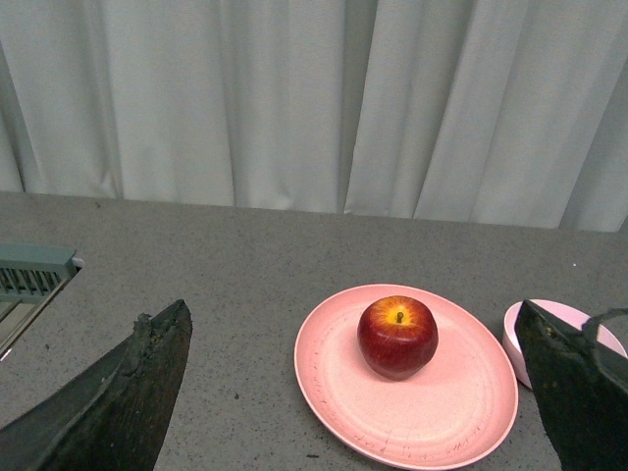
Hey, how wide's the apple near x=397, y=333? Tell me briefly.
To grasp the apple near x=397, y=333, the gripper must open about 0.077 m.
